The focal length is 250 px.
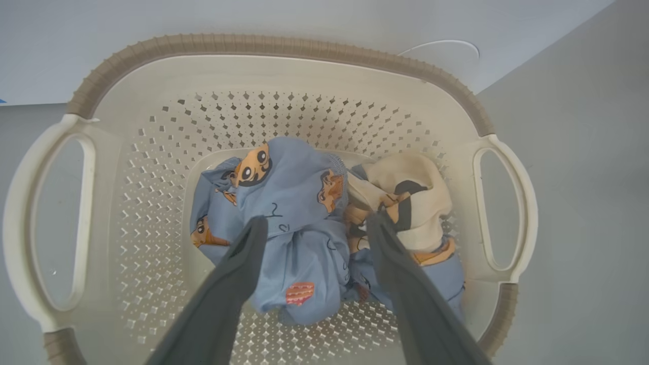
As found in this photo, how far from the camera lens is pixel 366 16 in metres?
0.165

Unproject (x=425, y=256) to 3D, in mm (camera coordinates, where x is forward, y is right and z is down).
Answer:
(163, 66, 53)

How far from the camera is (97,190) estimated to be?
0.462 feet

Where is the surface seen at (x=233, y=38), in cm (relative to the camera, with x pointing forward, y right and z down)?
(16.1, -5.9, -9.0)

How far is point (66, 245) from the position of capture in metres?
0.227

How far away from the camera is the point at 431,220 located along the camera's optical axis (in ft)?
0.548

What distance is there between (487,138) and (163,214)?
256 millimetres

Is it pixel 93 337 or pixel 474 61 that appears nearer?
pixel 93 337

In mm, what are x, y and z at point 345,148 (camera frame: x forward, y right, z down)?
(270, 22, -30)

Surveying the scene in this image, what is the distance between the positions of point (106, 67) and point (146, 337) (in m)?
0.167

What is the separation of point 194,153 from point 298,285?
15.5 cm

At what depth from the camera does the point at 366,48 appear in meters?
0.197

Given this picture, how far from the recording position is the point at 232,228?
0.204 meters

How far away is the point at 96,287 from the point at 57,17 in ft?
0.502

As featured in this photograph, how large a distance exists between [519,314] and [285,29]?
1.261 ft

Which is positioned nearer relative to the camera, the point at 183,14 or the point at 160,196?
the point at 183,14

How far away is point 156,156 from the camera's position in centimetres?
18.7

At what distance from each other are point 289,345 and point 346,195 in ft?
0.400

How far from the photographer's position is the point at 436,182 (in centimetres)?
17.7

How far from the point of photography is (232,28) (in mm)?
158
